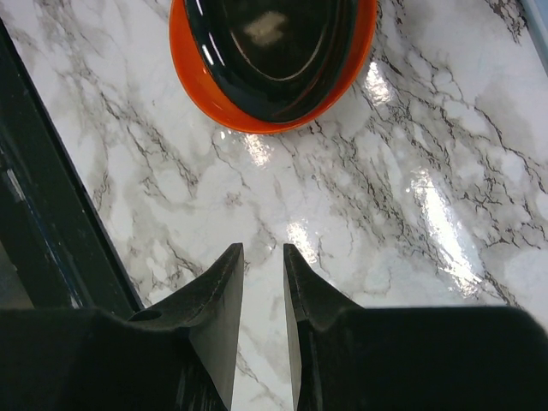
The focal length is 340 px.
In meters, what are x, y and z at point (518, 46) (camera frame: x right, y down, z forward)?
(0.161, -0.106, 0.220)

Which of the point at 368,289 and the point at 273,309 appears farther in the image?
the point at 273,309

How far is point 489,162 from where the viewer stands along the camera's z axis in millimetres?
237

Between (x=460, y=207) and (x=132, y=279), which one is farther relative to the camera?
(x=132, y=279)

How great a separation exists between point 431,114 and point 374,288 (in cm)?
14.1

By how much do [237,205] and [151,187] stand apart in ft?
0.287

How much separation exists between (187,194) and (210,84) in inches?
3.94

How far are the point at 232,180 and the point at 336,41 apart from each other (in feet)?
0.459

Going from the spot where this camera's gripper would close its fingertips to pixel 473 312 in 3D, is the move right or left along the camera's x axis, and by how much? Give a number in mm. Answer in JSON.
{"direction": "right", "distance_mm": 26}

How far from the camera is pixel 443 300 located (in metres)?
0.262

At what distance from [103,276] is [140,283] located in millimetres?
47

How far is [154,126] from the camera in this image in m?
0.302

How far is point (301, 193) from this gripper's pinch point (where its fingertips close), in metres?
0.134

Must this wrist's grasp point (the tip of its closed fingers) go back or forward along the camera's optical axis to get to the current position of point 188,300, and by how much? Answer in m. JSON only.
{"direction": "back", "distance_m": 0.063}

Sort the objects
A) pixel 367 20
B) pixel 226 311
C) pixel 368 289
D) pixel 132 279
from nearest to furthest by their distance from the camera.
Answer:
1. pixel 226 311
2. pixel 367 20
3. pixel 368 289
4. pixel 132 279

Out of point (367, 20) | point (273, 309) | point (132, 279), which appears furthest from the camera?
point (132, 279)

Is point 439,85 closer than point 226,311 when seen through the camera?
No

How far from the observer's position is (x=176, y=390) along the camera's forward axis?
0.203ft

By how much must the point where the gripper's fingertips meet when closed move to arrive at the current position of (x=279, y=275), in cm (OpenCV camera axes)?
(0.9, 4.0, 14.6)

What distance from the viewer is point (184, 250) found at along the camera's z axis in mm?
317

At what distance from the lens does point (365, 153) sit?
0.848 feet

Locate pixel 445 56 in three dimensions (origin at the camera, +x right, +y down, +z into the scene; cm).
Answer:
(11.8, -10.5, 23.2)

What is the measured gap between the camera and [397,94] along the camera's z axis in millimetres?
245

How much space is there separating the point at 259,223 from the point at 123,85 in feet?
0.579

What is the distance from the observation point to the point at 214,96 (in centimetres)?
25.7

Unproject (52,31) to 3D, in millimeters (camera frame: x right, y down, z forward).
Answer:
(-211, -166, 313)

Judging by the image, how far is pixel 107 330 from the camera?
0.040 meters
